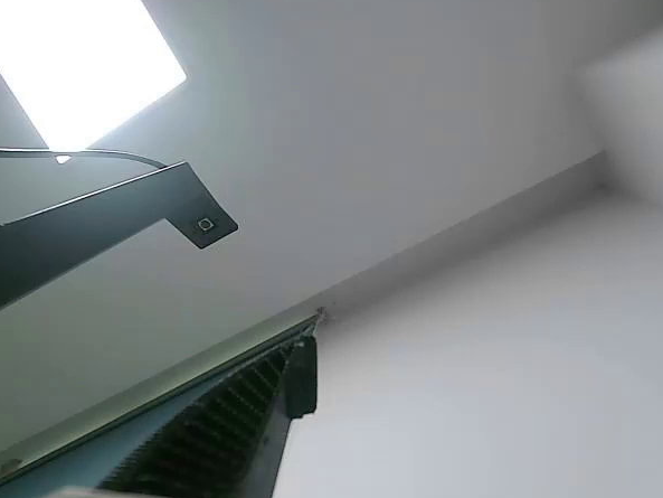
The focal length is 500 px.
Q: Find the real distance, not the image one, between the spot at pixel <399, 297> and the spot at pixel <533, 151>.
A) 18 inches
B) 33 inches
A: A
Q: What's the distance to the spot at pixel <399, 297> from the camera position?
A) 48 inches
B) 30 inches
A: A
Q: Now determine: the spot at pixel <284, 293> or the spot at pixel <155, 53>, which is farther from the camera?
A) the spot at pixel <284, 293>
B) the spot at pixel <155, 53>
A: A
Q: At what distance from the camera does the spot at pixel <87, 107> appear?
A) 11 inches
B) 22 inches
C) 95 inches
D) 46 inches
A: D
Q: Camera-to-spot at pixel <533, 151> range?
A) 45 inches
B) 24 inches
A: A
